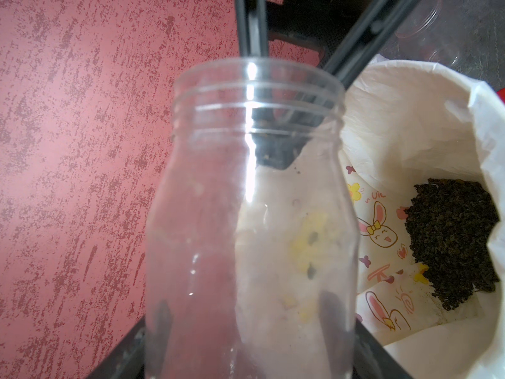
Would a 30 centimeters advance of the TCP along its approach vector fall short of the bag near (403, 108)? No
What translation, sideways and vertical only, points the jaws at the bag near (403, 108), in cm? Tell me briefly. About 15.3 centimeters to the right and 6.0 centimeters up.
